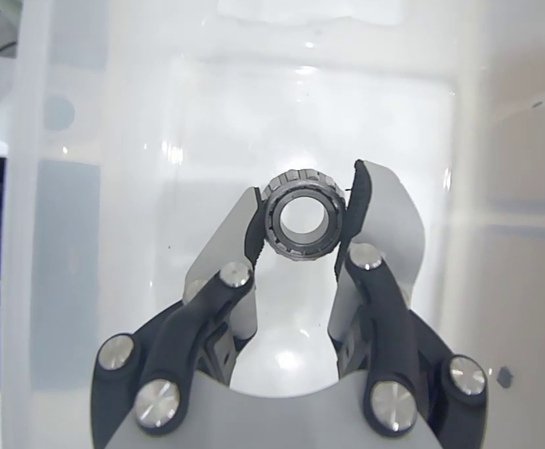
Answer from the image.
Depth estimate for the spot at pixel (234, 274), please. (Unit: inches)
It's 3.5in away.
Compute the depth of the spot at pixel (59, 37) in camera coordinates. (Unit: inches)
About 3.2in from the camera.
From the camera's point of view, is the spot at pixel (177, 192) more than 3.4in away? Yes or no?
yes
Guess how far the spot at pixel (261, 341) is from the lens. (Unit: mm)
191mm from the camera.
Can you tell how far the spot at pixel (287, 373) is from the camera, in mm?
I'd estimate 194mm.
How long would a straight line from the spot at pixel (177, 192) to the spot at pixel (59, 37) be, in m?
Estimated: 0.103m.
